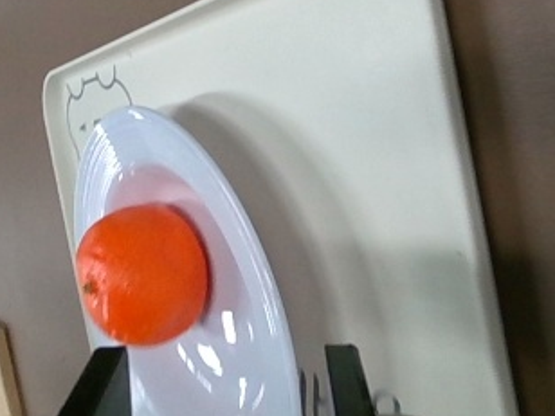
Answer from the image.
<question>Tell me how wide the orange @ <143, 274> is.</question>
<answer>Approximately 68 millimeters.</answer>
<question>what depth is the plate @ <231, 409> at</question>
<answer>I'd say 359 millimeters.</answer>
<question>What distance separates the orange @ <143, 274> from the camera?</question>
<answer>I'd estimate 341 millimeters.</answer>
